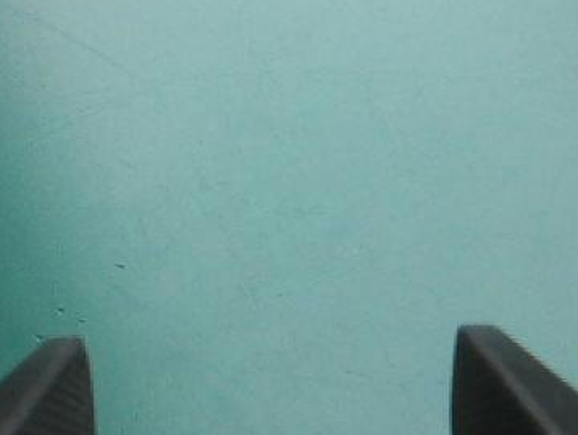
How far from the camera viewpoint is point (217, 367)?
0.30 meters

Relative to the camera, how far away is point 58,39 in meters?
0.40

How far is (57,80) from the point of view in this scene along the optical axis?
0.39 m

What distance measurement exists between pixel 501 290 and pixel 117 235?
15.6 cm

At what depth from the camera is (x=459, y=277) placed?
12.58 inches

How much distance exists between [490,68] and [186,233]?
17.1 cm

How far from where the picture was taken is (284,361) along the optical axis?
29.8 centimetres

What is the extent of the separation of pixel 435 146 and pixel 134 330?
0.510 ft

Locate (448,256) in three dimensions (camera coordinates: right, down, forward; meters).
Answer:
(0.064, 0.015, 0.325)

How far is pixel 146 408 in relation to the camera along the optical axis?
0.941 feet

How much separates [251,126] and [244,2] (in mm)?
90

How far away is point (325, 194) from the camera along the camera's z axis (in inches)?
13.55

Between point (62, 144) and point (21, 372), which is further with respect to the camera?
point (62, 144)

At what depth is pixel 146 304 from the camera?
1.022 feet

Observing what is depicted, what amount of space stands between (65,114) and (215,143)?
0.243 feet

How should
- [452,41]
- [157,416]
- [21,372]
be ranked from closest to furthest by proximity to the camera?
[21,372], [157,416], [452,41]

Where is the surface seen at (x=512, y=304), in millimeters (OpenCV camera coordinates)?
(86, 33, 312)

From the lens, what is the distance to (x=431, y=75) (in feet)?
1.27

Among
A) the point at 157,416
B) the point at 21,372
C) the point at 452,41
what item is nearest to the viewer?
the point at 21,372

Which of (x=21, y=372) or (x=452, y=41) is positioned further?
(x=452, y=41)

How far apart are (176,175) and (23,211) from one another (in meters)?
0.07

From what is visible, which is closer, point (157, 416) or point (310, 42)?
point (157, 416)

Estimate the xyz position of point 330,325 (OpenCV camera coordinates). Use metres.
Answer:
(0.016, 0.041, 0.307)
